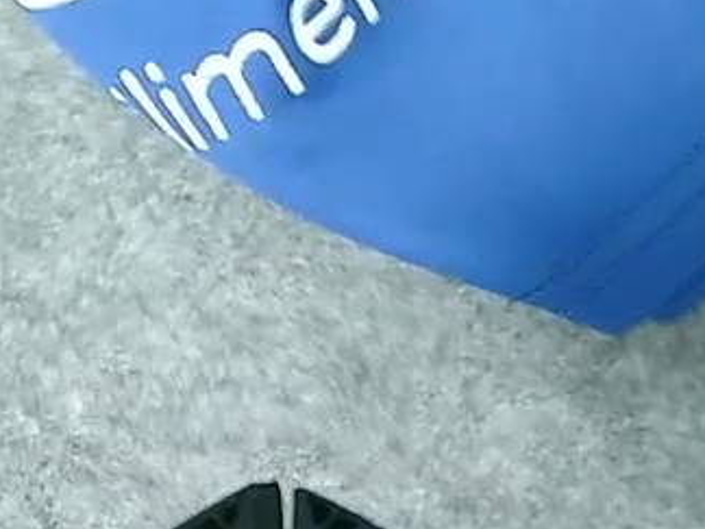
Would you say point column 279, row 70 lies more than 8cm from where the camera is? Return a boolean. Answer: True
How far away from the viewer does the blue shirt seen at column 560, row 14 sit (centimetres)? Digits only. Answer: 18
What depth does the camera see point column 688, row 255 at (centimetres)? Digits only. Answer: 18
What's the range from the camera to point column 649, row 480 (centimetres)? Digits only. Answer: 19
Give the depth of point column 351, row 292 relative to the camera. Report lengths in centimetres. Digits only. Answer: 20
